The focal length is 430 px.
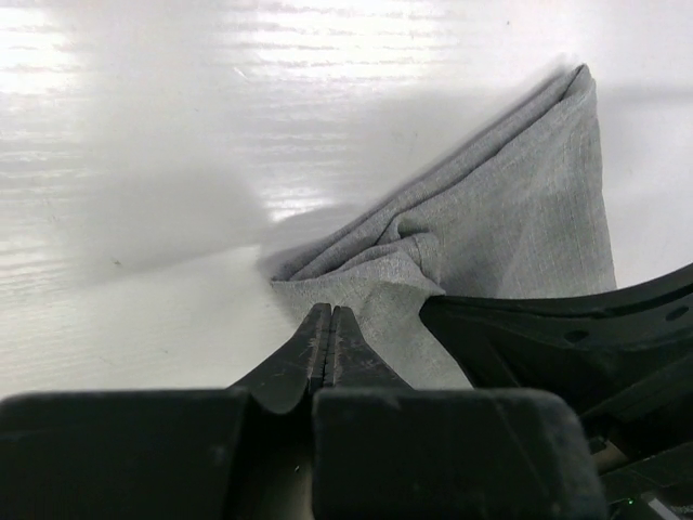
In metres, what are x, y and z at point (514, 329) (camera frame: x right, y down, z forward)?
(0.069, 0.027, 0.177)

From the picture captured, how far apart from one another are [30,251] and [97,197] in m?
0.03

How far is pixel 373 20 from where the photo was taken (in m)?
0.15

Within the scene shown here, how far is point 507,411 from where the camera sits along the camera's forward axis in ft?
0.11

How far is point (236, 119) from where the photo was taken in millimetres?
150

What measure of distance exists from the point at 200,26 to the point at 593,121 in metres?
0.19

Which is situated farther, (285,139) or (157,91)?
(285,139)

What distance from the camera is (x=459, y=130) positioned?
192mm

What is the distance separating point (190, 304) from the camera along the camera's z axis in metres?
0.17

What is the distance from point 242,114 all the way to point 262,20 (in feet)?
0.10

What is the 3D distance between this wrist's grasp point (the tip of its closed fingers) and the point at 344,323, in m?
0.03

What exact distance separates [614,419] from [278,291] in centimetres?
13.8

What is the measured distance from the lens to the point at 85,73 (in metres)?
0.13

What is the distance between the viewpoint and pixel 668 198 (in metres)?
0.29

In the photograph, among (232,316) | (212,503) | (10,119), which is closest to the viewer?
(212,503)

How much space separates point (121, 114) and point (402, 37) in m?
0.10

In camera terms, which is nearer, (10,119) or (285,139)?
(10,119)

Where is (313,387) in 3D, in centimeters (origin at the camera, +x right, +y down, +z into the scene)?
(-0.7, 2.3, 7.9)

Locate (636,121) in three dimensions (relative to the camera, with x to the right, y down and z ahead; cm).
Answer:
(16.6, -8.3, 24.2)

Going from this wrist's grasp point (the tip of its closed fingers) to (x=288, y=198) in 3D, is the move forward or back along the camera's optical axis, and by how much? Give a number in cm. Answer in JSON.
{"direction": "forward", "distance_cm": 2.1}

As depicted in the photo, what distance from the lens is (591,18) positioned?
0.20 meters

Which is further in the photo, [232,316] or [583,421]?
[232,316]

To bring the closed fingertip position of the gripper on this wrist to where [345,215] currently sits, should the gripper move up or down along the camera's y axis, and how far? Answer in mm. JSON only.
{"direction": "up", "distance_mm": 39}

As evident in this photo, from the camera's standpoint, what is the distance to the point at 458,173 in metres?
0.19

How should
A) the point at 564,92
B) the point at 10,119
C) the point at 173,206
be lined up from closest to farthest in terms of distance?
the point at 10,119 < the point at 173,206 < the point at 564,92

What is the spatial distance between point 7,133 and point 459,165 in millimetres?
165

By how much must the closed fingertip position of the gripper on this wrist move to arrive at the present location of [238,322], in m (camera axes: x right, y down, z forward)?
(-0.043, 0.008, 0.036)
